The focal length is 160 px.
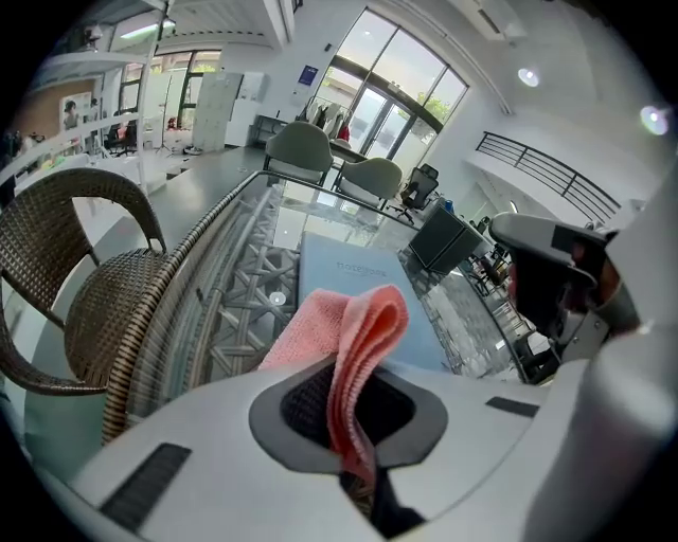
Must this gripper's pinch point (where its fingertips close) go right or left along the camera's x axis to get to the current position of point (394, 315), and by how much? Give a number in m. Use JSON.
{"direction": "right", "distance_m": 0.023}

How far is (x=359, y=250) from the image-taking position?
8.77 inches

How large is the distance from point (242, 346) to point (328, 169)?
126.7cm

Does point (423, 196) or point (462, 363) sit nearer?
point (462, 363)

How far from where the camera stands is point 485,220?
262.5cm

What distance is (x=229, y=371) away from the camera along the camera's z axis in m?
0.090

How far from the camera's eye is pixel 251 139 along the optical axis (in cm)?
277.4

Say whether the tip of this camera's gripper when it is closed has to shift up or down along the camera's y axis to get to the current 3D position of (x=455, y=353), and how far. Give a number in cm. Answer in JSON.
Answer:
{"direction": "down", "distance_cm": 6.9}

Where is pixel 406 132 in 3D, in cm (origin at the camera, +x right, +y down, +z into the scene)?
(179.4, -395.4, 344.8)

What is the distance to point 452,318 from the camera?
0.849ft

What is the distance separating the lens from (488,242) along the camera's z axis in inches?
86.74

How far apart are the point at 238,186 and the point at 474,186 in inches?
275.47

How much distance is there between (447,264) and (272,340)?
0.353m

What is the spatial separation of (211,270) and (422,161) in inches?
218.93

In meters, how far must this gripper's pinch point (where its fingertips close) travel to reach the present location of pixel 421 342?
0.089

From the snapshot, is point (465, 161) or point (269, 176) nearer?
point (269, 176)

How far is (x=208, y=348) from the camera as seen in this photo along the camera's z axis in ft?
0.301

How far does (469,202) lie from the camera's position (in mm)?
4773

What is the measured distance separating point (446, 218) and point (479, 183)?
22.504 feet

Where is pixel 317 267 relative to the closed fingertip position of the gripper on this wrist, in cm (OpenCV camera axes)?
(-3.4, -6.0, 5.6)

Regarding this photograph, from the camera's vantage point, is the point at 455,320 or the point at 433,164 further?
the point at 433,164

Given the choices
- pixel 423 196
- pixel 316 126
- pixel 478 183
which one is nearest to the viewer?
pixel 316 126

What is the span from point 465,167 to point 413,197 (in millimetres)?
3606

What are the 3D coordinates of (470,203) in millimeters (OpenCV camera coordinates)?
(4844, -2631, 4790)

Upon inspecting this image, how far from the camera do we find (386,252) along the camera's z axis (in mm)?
249

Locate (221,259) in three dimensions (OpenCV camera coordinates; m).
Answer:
(-0.127, -0.014, 0.146)

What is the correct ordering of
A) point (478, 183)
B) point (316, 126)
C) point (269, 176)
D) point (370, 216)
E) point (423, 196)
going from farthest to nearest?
point (478, 183) > point (423, 196) > point (316, 126) > point (370, 216) > point (269, 176)
